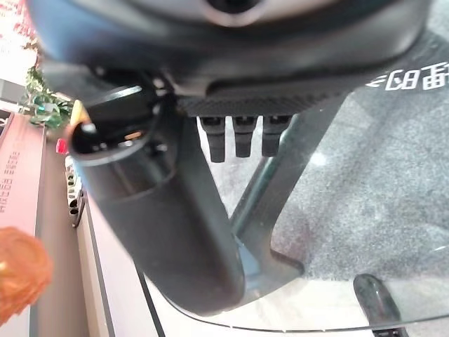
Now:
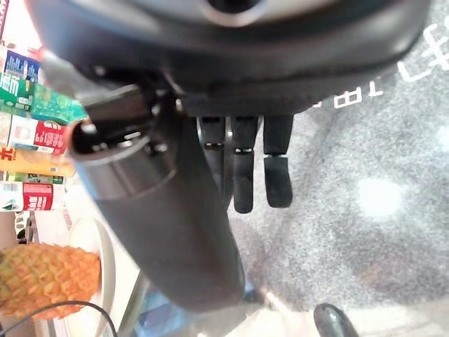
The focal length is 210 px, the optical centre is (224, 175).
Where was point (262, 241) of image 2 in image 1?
[307, 220]
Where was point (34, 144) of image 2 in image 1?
hidden
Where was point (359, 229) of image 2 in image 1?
[404, 211]
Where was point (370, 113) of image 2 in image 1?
[424, 110]
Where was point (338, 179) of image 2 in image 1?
[388, 167]
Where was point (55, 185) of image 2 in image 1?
hidden
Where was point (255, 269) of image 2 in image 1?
[298, 244]
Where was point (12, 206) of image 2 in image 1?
hidden
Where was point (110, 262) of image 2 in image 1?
hidden
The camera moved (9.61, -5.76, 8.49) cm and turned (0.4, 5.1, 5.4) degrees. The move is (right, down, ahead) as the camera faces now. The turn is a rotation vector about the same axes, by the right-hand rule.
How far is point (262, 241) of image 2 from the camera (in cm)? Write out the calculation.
Same point in image 1: (307, 220)
Lens distortion: small
Without the rotation = (307, 220) rotated by (-0.4, -5.1, -5.4) degrees = (290, 213)
Disparity in x = 290 − 262 = 28 px
Pixels from centre = 290 − 224 = 66 px
Depth = (focal length × move right − pixels from centre × move ahead) ÷ disparity = (210 × 9.61 − 66 × 8.49) ÷ 28 = (2018.1 − 560.34) ÷ 28 = 1457.76 ÷ 28 = 52.1 cm
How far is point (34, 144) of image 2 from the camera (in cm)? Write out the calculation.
Same point in image 1: hidden, so can't triangulate
Depth by eye ≈ 36.4 cm
